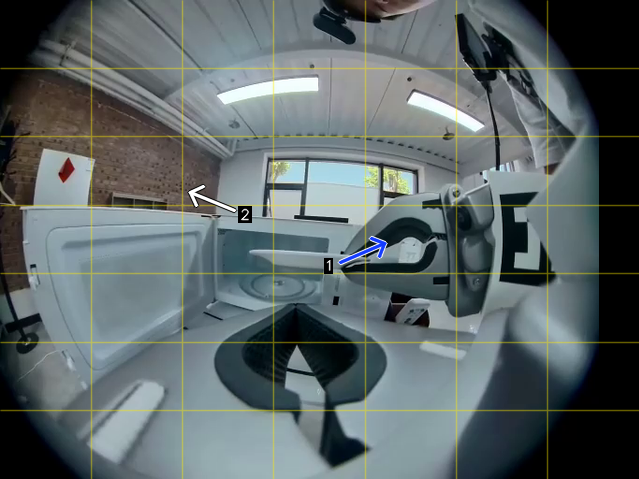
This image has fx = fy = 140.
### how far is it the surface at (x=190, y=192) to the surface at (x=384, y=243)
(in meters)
3.0 m.

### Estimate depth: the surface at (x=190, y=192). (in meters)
2.2 m.

